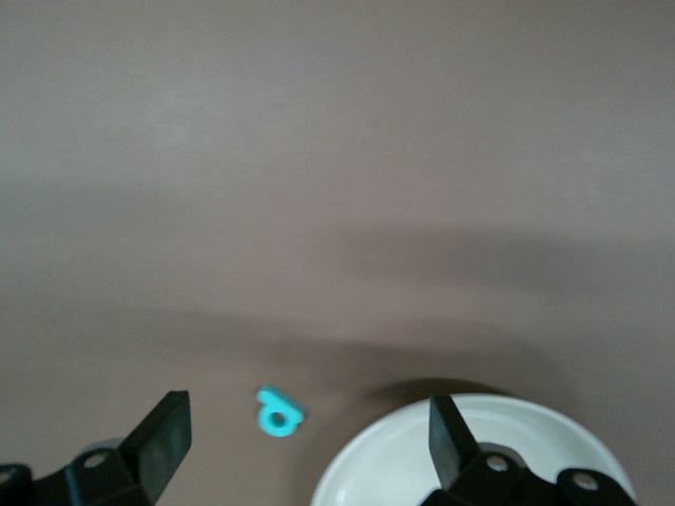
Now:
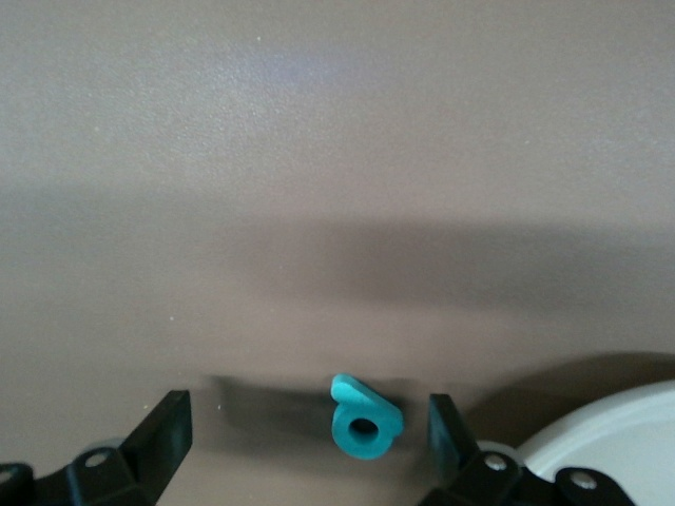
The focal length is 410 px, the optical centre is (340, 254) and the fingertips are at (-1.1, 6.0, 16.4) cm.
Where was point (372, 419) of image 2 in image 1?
[285, 413]
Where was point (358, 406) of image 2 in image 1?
[276, 405]
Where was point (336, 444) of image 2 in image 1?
[259, 427]
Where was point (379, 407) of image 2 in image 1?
[290, 406]
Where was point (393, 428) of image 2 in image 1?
[298, 418]
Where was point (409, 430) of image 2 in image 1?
[308, 420]
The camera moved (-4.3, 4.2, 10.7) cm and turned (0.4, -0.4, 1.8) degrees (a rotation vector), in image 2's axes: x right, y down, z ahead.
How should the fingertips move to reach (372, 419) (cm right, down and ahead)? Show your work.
In image 1: (285, 413)
Lens distortion: small
Without the rotation = (285, 413) rotated by (-0.4, 0.4, -1.8) degrees = (293, 418)
Parallax in x = 293 − 372 = -79 px
Pixels from centre = 293 − 340 = -47 px
Depth = (focal length × move right − pixels from centre × move ahead) ÷ parallax = (410 × (-4.3) − (-47) × 10.7) ÷ (-79) = (-1763 − (-502.9)) ÷ (-79) = -1260.1 ÷ (-79) = 16.0 cm
Right of the camera = (x − centre x) × depth ÷ focal length = (372 − 340) × 16.0 ÷ 410 = 1.2 cm
Down from the camera = (y − centre y) × depth ÷ focal length = (419 − 254) × 16.0 ÷ 410 = 6.4 cm
Offset = (right, down, depth) − fingertips = (1.2, 6.4, 16.0) − (-1.1, 6.0, 16.4) = (2.3, 0.4, -0.4) cm
Between the fingers? maybe
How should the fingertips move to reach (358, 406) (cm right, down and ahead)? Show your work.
In image 1: (276, 405)
Lens distortion: small
Without the rotation = (276, 405) rotated by (-0.4, 0.4, -1.8) degrees = (284, 410)
Parallax in x = 284 − 358 = -74 px
Pixels from centre = 284 − 340 = -56 px
Depth = (focal length × move right − pixels from centre × move ahead) ÷ parallax = (410 × (-4.3) − (-56) × 10.7) ÷ (-74) = (-1763 − (-599.2)) ÷ (-74) = -1163.8 ÷ (-74) = 15.7 cm
Right of the camera = (x − centre x) × depth ÷ focal length = (358 − 340) × 15.7 ÷ 410 = 0.7 cm
Down from the camera = (y − centre y) × depth ÷ focal length = (406 − 254) × 15.7 ÷ 410 = 5.8 cm
Offset = (right, down, depth) − fingertips = (0.7, 5.8, 15.7) − (-1.1, 6.0, 16.4) = (1.8, -0.2, -0.7) cm
Between the fingers? yes
